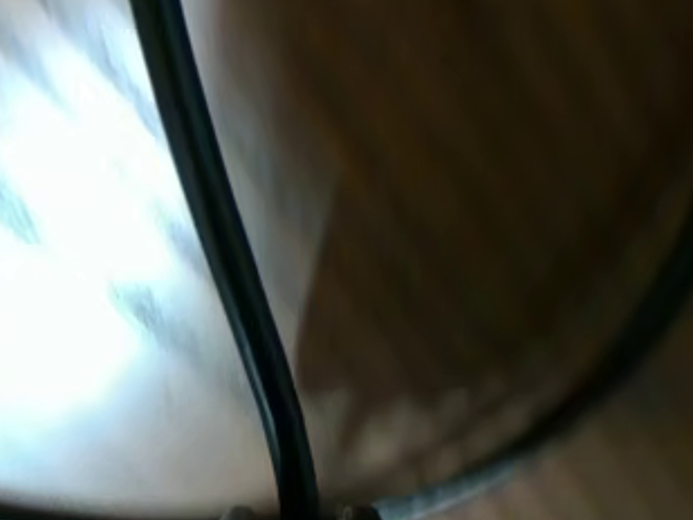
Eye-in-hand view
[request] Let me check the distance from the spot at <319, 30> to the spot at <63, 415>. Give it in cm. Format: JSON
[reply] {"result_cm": 6.9}
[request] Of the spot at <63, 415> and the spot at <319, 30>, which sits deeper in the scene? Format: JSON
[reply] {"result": "spot at <63, 415>"}
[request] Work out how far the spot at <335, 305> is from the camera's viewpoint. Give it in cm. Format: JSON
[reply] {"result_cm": 10.1}
